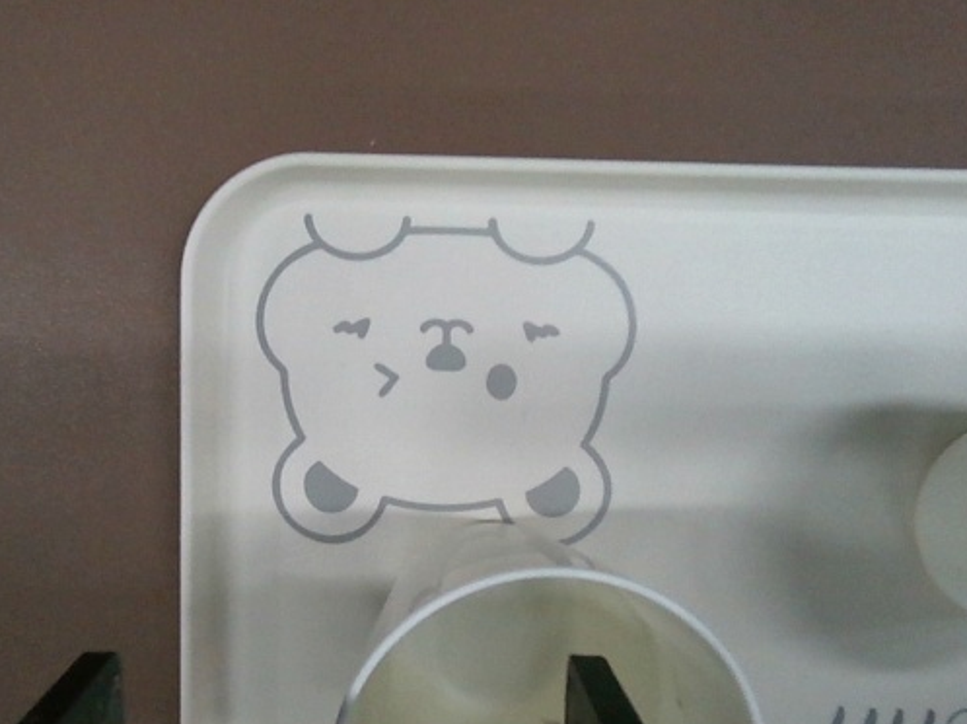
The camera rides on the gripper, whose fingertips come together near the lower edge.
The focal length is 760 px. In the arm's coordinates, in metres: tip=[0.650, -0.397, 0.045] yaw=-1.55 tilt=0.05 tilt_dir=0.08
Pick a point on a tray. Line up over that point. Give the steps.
Tray: at (707, 372)
Where the gripper would land: (344, 696)
Error right in the image ≈ 0.098 m
Error up in the image ≈ 0.069 m
Image right, in the arm's axes = (cos(yaw), sin(yaw)) = (cos(-1.55), sin(-1.55)) = (0.021, -1.000)
Image up, in the arm's axes = (-sin(yaw), cos(yaw)) = (1.000, 0.021)
Move = error right × image right + error up × image up = 0.098 × (0.021, -1.000) + 0.069 × (1.000, 0.021) = (0.071, -0.097) m
New position = tip + move = (0.650, -0.397) + (0.071, -0.097) = (0.721, -0.494) m
Length of the move = √(0.071² + (-0.097)²) = 0.120 m
Lined up to begin with (within 0.02 m)? 0.120 ≥ 0.02, so no
